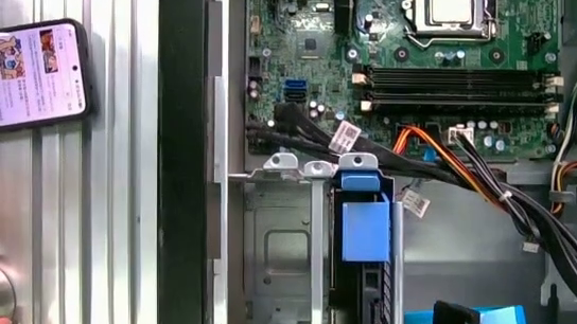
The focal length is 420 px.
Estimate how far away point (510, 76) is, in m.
0.322
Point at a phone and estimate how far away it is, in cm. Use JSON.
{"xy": [44, 74], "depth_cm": 32.5}
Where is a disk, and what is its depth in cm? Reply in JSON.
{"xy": [366, 234], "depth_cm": 18.6}
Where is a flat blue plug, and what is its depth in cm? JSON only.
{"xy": [501, 319], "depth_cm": 15.0}
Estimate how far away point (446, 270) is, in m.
0.345
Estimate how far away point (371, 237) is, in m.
0.186
